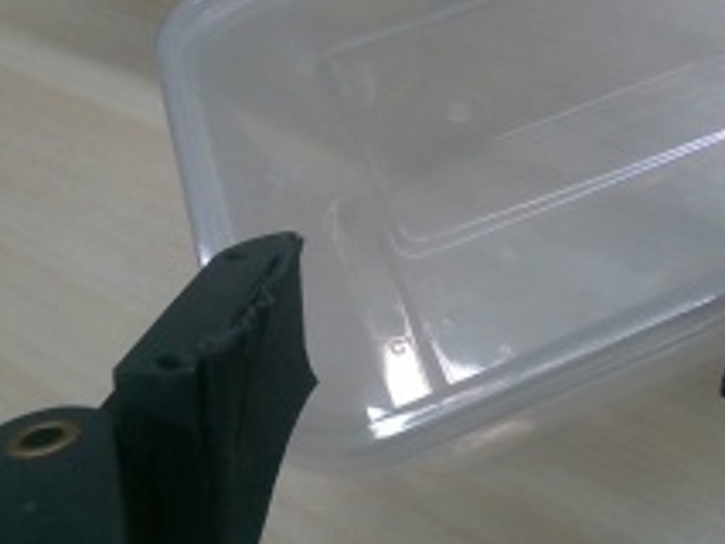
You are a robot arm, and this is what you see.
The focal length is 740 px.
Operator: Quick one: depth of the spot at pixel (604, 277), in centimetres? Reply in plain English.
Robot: 17.9 cm or so.
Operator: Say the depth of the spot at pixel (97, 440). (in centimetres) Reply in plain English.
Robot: I'd say 6.8 cm.
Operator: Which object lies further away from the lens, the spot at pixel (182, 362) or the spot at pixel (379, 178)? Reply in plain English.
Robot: The spot at pixel (379, 178), it's more distant.
